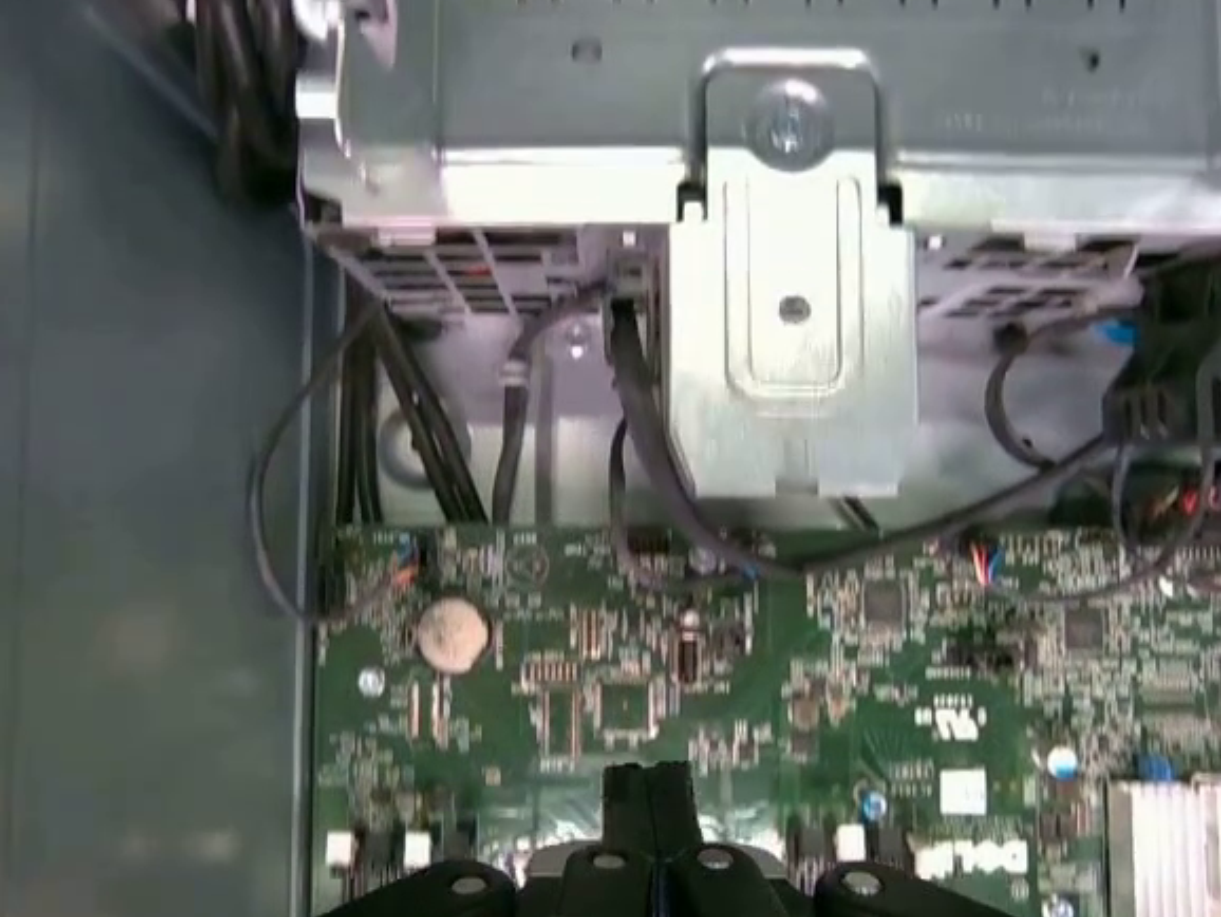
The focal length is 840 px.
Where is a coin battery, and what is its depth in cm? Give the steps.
Position in the image: (455, 637)
Endpoints: (421, 611), (483, 655)
Span in the image = sqrt((483 - 421)^2 + (655 - 611)^2) = 76 px
Physical span ≈ 2.1 cm
Depth = focal length * physical span / span in the image = 840 * 2.1 / 76 = 23.2 cm
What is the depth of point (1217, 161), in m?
0.165
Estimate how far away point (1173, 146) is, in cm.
16.5
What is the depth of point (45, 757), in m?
0.127
